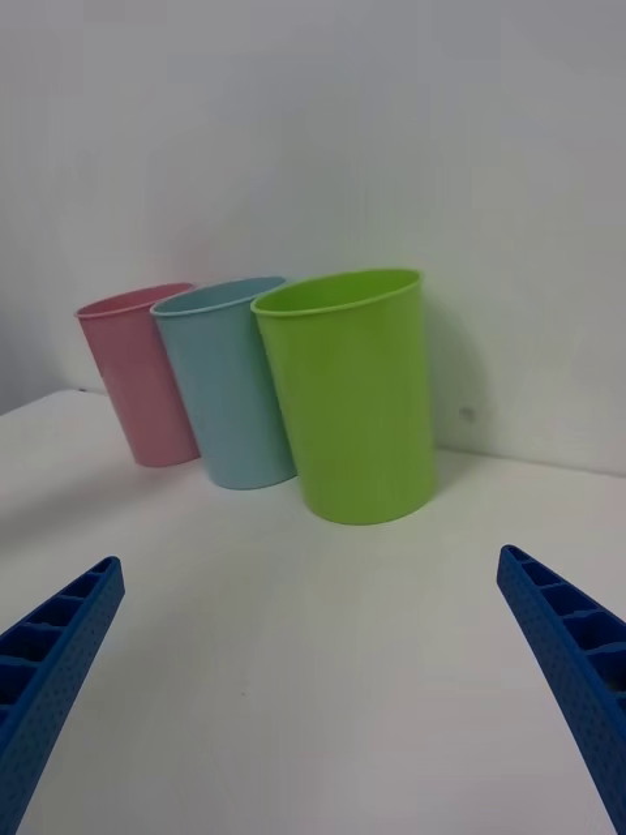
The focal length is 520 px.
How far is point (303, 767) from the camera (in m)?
0.310
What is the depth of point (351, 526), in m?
0.520
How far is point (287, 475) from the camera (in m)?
0.626
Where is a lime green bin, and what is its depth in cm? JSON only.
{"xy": [351, 379], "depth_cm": 44.8}
